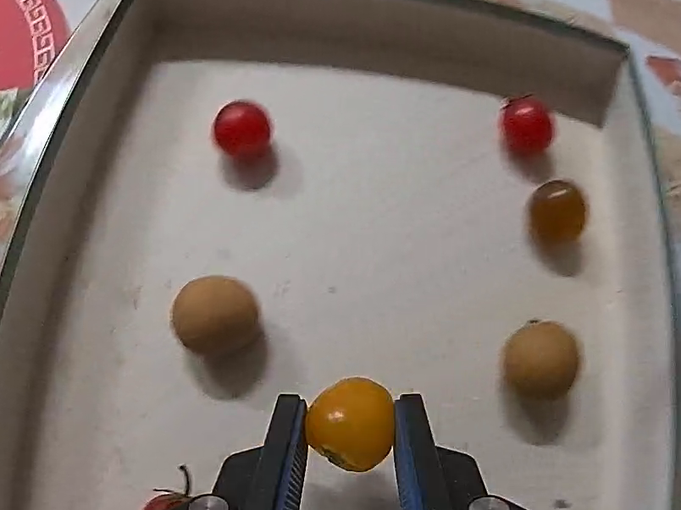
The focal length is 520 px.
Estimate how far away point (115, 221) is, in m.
0.17
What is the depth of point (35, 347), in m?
0.15
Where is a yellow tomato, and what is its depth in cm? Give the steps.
Location: (347, 425)
Edge pixels: (349, 378), (349, 470)
Apparent size = 470 - 378 = 92 px
True size ≈ 2.1 cm
Depth = focal length × true size / apparent size = 520 × 2.1 / 92 = 11.9 cm
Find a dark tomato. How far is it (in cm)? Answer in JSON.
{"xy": [240, 127], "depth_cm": 16.8}
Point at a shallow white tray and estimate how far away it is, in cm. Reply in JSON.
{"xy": [385, 253], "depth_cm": 17.5}
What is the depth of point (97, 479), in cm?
14.1
